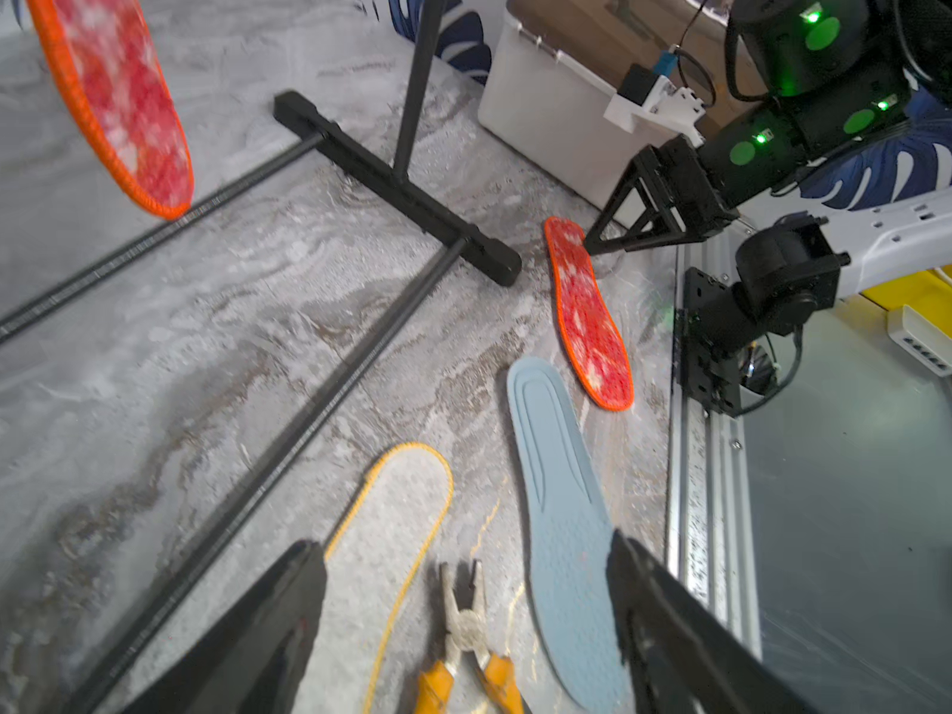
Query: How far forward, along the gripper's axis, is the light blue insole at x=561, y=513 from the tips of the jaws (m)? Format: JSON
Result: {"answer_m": 0.168}
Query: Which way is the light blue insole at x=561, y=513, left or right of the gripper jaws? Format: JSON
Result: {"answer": "right"}
